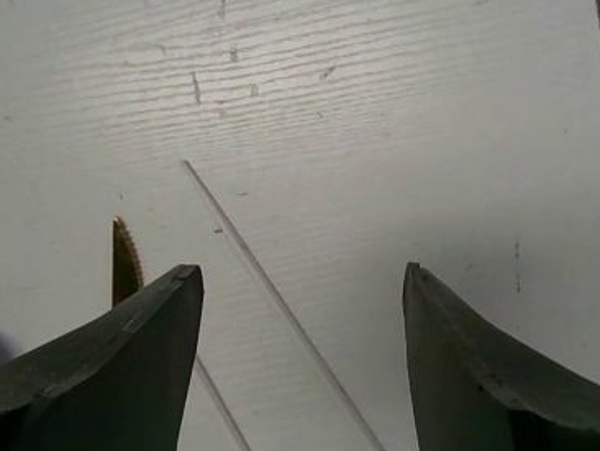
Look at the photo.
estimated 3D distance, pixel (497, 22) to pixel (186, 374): 22 cm
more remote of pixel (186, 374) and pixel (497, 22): pixel (497, 22)
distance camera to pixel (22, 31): 31 cm
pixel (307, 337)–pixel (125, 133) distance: 13 cm
